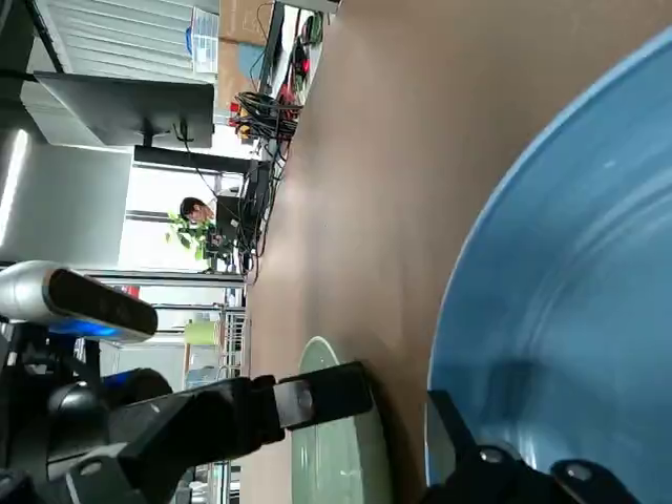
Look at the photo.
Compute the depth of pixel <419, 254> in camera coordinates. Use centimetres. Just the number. 21.8
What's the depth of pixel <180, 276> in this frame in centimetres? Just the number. 147.3
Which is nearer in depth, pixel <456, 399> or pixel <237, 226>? pixel <456, 399>
